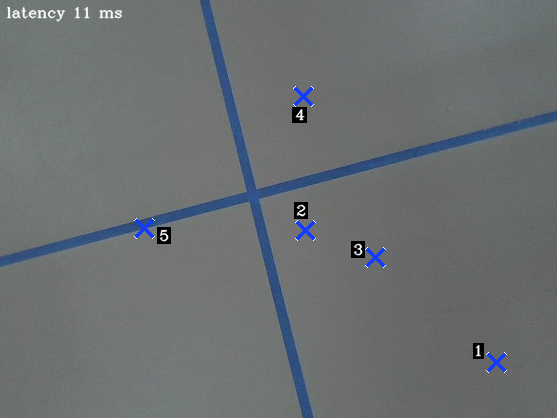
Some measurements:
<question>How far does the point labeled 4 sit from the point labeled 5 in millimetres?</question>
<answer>about 205 mm</answer>
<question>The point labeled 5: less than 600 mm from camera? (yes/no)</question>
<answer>yes</answer>
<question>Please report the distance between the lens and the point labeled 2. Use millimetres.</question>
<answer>about 392 mm</answer>
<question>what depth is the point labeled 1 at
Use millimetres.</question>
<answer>about 375 mm</answer>
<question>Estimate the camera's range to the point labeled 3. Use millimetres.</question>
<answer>about 387 mm</answer>
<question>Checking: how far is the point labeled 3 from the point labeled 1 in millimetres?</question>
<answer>about 147 mm</answer>
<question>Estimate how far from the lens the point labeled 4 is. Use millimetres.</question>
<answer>about 400 mm</answer>
